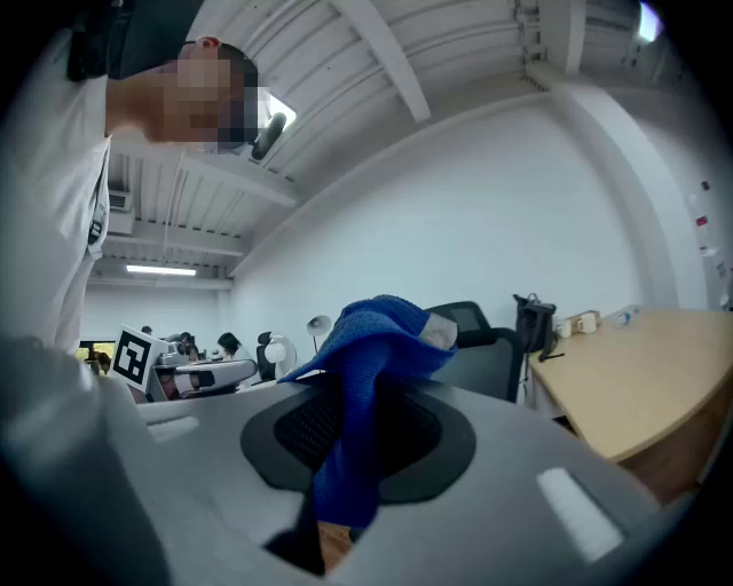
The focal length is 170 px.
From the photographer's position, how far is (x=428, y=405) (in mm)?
64

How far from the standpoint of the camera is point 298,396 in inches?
2.69

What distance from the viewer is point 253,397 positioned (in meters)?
0.061

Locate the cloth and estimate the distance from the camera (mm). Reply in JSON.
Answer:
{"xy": [369, 389], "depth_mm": 94}

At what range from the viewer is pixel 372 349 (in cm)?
9.6

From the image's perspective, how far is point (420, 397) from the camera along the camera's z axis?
0.071m

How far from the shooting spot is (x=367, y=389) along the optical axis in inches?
3.69

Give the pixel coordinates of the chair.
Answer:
[486,338]

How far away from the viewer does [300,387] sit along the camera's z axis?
0.077m
